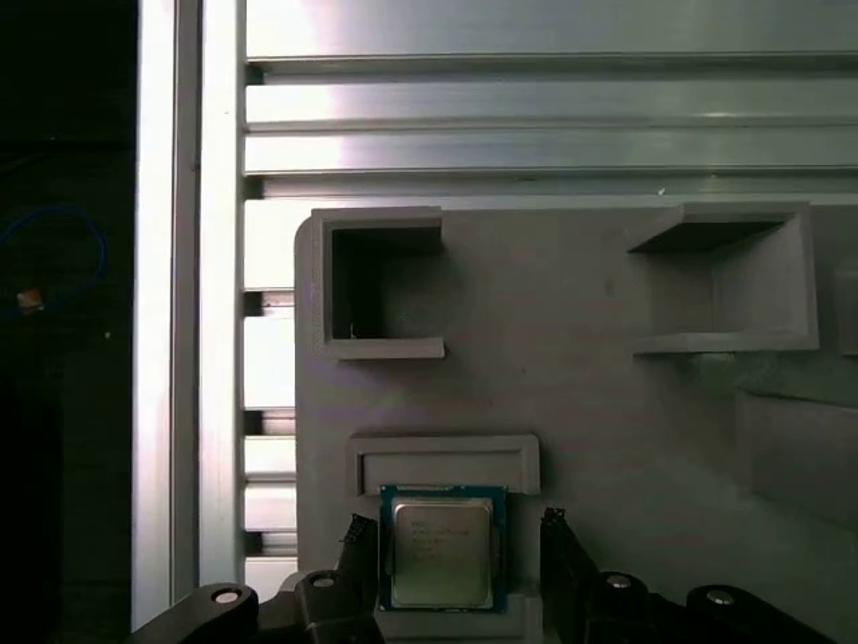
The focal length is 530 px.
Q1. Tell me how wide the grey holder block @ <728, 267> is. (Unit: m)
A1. 0.047

